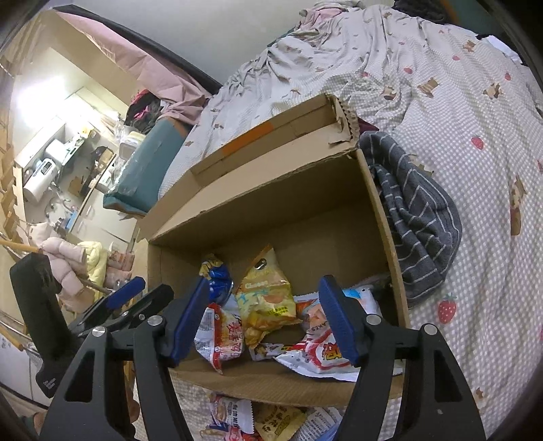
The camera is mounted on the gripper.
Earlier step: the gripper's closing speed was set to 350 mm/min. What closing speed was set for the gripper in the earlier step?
The closing speed was set to 350 mm/min.

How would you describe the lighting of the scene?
Bright and mostly even

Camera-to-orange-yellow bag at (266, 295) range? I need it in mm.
206mm

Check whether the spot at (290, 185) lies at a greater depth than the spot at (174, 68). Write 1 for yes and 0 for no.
0

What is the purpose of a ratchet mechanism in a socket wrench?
It allows the handle to swing back without turning the fastener, so that the tool need not be repositioned after each stroke.

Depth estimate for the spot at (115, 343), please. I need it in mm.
61mm

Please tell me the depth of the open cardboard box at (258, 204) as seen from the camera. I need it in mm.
198mm

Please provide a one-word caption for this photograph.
Packages

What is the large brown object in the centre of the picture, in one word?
Box

